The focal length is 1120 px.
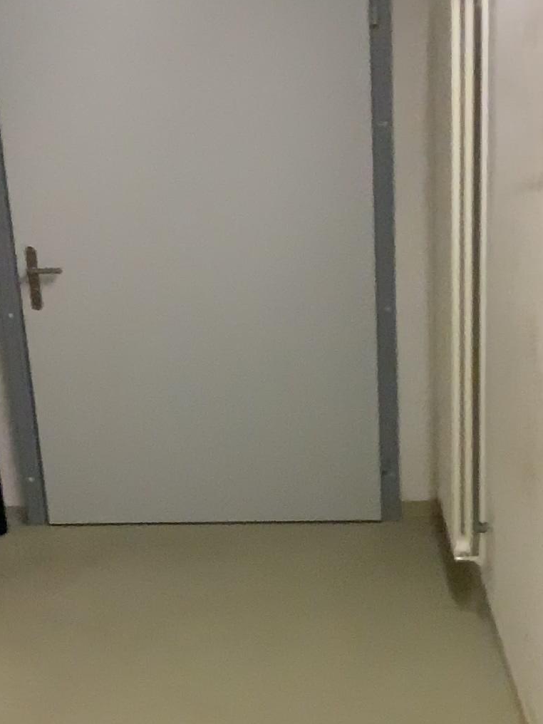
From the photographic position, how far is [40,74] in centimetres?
419

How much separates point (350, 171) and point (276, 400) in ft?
2.95

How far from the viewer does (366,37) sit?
4.01m

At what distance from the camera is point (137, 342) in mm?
4335

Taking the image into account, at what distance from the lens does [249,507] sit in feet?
14.4

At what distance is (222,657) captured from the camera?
10.8 feet

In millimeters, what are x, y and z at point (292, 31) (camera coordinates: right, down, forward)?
(77, -1141, 4036)

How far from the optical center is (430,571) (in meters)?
3.85

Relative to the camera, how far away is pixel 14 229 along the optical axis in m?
4.33

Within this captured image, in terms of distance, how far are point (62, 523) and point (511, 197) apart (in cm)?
251

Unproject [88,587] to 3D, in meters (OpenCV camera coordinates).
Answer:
(-0.63, 0.78, 3.88)

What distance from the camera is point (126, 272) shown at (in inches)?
169

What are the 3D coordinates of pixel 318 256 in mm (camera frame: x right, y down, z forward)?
(177, -386, 4188)

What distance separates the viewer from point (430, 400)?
4.23 meters
